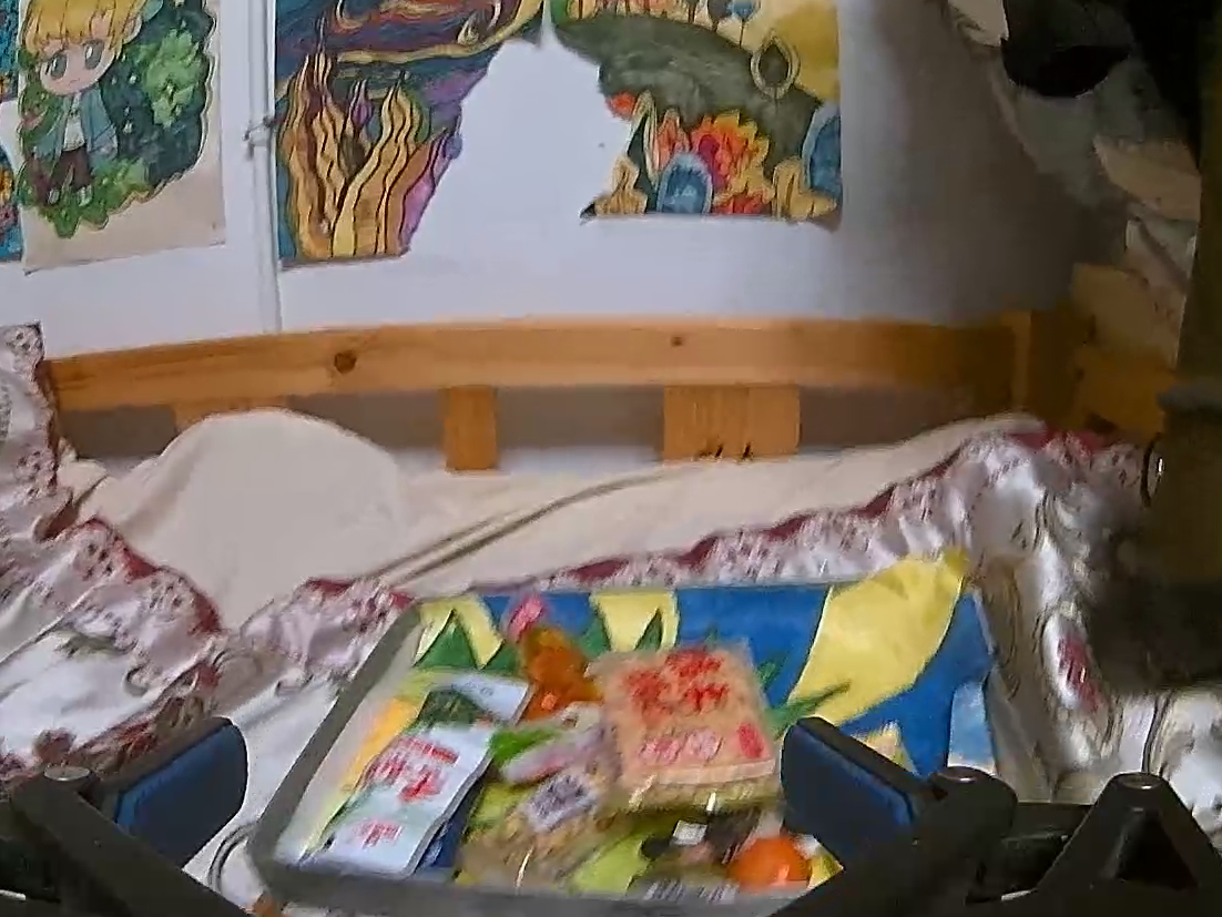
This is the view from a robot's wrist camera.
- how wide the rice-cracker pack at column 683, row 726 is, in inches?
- 2.9in
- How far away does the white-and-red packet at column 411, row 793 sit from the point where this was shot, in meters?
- 0.366m
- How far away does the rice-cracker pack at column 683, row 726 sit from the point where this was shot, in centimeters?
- 35.8cm
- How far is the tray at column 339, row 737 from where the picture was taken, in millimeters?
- 446mm
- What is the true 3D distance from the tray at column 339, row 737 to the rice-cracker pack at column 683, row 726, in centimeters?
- 19.6cm
